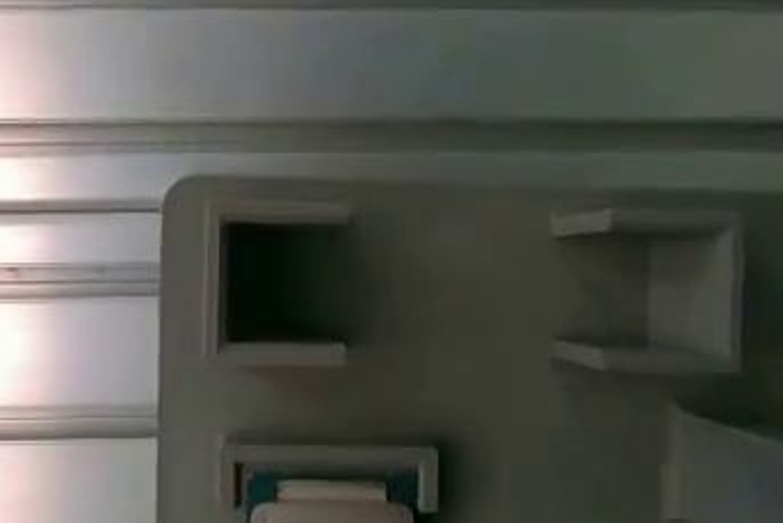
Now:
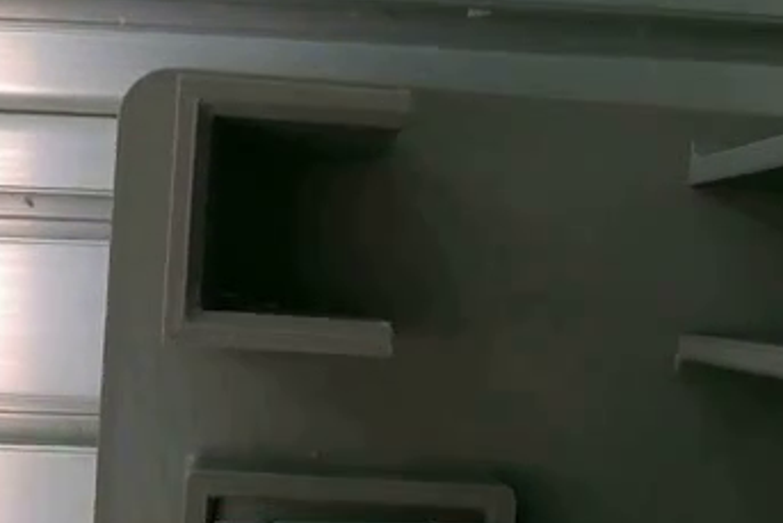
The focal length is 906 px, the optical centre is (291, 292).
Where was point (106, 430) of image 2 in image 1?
[162, 425]
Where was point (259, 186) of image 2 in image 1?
[258, 255]
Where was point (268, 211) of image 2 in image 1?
[265, 271]
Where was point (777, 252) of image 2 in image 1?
[615, 281]
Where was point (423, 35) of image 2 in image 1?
[366, 144]
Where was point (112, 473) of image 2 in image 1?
[168, 453]
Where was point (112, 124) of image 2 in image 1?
[157, 216]
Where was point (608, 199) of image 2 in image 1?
[496, 251]
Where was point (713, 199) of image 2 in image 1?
[572, 245]
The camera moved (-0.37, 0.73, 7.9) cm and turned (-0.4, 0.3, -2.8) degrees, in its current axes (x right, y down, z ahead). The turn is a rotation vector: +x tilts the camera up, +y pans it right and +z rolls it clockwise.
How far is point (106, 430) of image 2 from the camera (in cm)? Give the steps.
In image 1: (162, 425)
Lens distortion: small
With the camera's turn undone = (162, 425) rotated by (0.4, -0.3, 2.8) degrees = (151, 412)
Shift in x = 151 - 106 = 45 px
Pixels from centre = 151 - 291 = -140 px
Depth = (focal length * move right - pixels from centre * move ahead) / shift = (906 * (-0.37) - (-140) * 7.9) / 45 = (-335.22 - (-1106)) / 45 = 770.78 / 45 = 17.1 cm
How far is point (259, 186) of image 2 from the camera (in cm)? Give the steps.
In image 1: (258, 255)
Lens distortion: small
With the camera's turn undone = (258, 255) rotated by (0.4, -0.3, 2.8) degrees = (255, 247)
Shift in y = 247 - 186 = 61 px
Pixels from centre = 247 - 292 = -45 px
Depth = (focal length * move down - pixels from centre * move ahead) / shift = (906 * 0.73 - (-45) * 7.9) / 61 = (661.38 - (-355.5)) / 61 = 1016.88 / 61 = 16.7 cm
